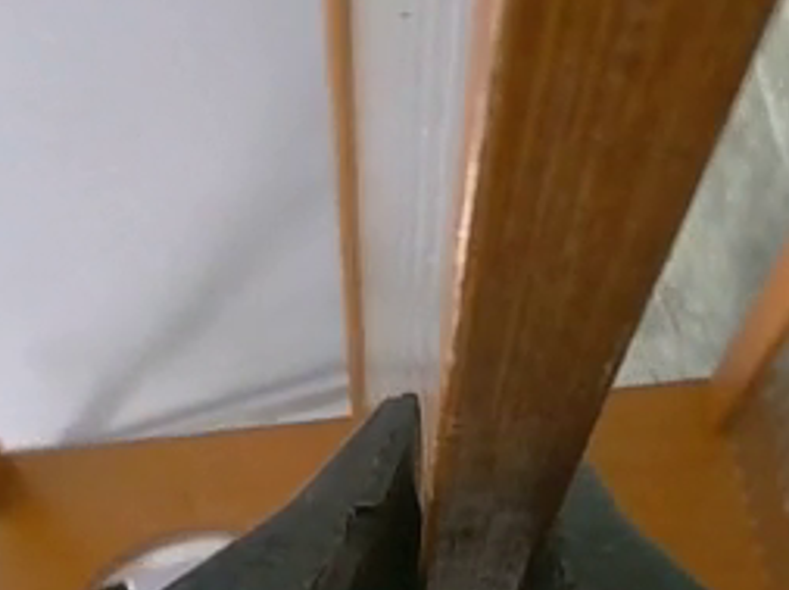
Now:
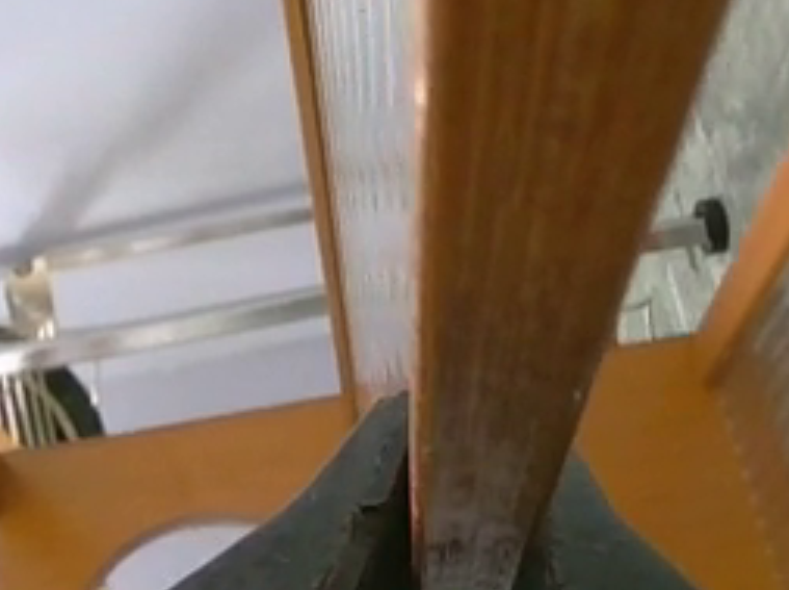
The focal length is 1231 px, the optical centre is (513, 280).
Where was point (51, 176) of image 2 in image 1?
[87, 385]
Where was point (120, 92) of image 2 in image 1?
[150, 308]
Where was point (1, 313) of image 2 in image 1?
hidden
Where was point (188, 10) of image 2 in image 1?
[210, 236]
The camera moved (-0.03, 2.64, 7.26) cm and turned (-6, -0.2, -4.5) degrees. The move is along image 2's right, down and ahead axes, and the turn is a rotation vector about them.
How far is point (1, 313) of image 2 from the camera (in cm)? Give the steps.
In image 1: hidden, so can't triangulate
Depth: about 82.5 cm
